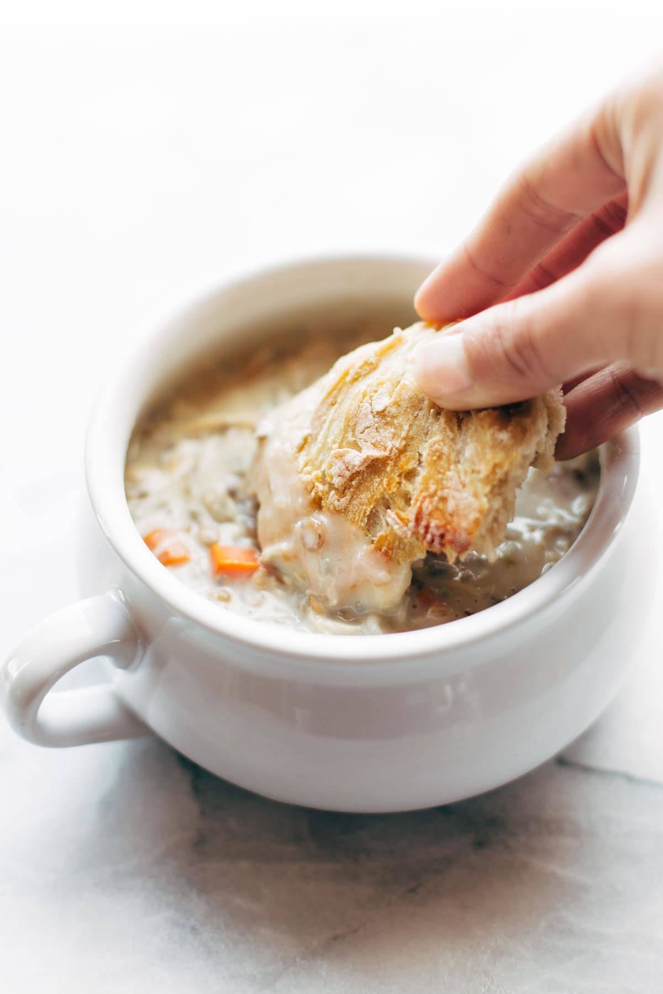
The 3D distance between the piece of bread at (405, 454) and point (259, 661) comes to 5.6 centimeters.
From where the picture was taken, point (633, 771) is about 38.4 centimeters away.
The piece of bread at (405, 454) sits 33.7 centimeters from the camera.
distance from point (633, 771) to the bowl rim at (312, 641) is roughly 11.1 centimeters
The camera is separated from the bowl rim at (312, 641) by 31.6 centimeters.
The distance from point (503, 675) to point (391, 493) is 4.6 centimeters.
